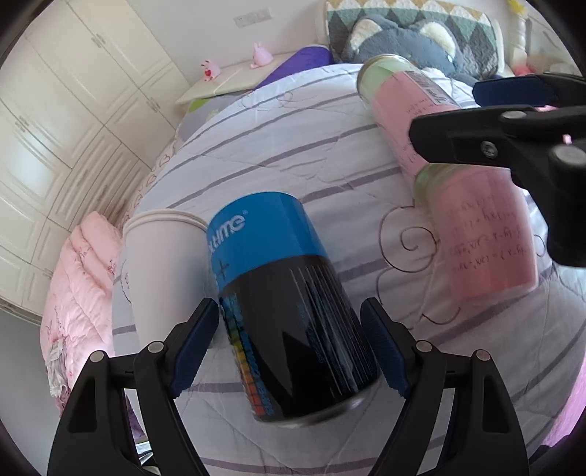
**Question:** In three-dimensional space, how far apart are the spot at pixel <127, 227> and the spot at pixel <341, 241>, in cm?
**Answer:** Approx. 15.0 cm

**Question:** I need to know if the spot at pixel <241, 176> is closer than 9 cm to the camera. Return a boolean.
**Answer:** False

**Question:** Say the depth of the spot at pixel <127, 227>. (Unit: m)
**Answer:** Approx. 0.130 m

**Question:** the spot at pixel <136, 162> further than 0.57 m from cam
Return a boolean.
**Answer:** True

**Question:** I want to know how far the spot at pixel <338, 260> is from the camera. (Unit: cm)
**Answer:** Approx. 14.4 cm

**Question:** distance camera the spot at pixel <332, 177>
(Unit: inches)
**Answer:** Approx. 6.8 in

